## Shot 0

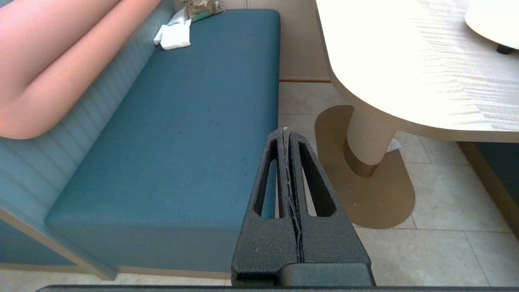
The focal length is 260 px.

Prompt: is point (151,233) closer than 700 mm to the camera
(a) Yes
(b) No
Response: a

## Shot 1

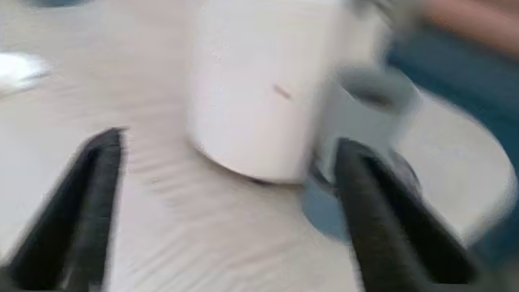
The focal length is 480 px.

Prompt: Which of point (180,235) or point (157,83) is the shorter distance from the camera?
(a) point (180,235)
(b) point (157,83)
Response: a

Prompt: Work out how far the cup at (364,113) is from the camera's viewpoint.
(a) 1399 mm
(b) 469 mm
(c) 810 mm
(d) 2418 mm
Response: b

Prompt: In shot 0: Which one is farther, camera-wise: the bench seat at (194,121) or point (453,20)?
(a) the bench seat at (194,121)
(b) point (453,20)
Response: a

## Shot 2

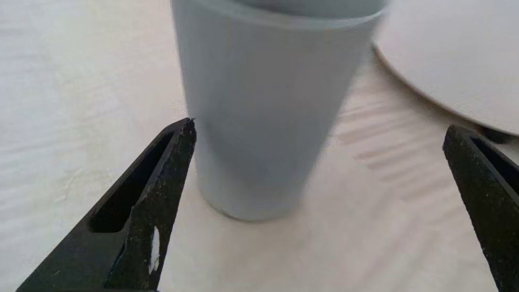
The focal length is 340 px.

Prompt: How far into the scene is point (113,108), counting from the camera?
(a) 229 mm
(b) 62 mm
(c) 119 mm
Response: a

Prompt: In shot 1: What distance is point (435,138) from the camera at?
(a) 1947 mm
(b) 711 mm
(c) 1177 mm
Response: b

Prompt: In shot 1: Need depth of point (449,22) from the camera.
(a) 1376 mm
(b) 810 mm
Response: a

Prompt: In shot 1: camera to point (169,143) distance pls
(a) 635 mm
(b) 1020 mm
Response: a

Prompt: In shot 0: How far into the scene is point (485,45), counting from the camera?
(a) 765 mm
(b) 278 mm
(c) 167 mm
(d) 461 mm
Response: d

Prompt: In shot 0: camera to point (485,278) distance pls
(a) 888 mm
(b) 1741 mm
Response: a

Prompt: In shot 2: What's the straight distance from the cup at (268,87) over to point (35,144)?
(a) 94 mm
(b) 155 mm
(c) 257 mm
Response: b

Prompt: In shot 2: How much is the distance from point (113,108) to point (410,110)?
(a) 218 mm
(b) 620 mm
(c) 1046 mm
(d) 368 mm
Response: a

